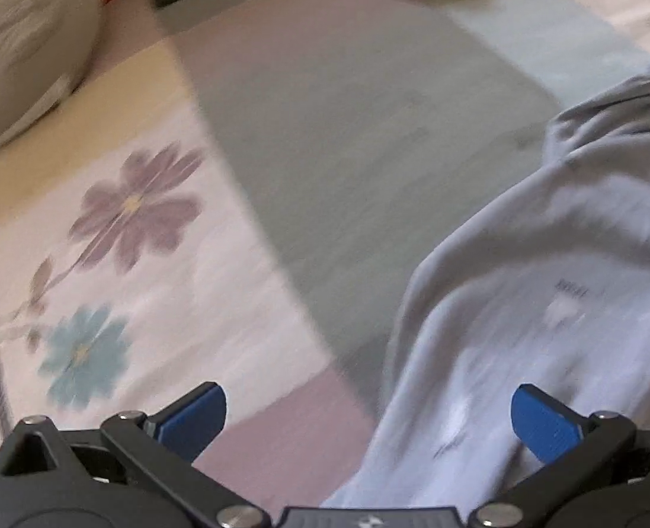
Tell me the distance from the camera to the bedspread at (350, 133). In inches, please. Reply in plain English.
About 11.4 inches.
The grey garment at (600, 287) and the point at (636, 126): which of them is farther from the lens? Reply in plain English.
The point at (636, 126) is further away.
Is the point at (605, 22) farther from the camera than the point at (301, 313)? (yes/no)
yes
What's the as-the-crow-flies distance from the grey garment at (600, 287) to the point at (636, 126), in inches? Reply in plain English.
5.3 inches or so.
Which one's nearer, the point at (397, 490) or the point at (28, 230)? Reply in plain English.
Pretty sure it's the point at (397, 490).
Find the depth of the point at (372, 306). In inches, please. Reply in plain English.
Depth: 9.1 inches.
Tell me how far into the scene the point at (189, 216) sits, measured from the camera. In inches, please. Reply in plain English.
Around 10.8 inches.
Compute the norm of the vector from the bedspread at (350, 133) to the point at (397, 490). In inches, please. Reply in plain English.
Roughly 8.6 inches.
